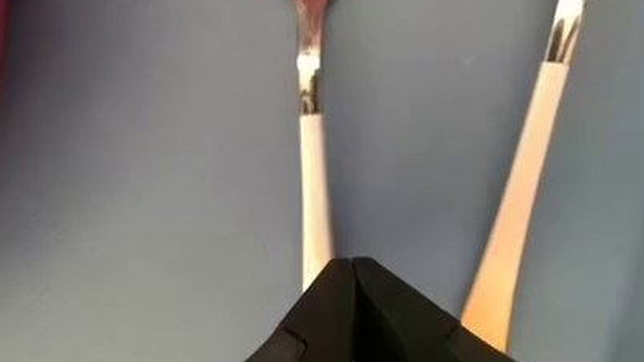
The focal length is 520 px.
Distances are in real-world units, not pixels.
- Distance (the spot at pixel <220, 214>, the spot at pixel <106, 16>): 5.3 centimeters.
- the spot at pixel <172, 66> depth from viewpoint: 11.7 centimeters.
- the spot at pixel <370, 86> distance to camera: 10.8 centimeters.
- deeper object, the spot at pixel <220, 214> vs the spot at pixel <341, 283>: The spot at pixel <220, 214>.
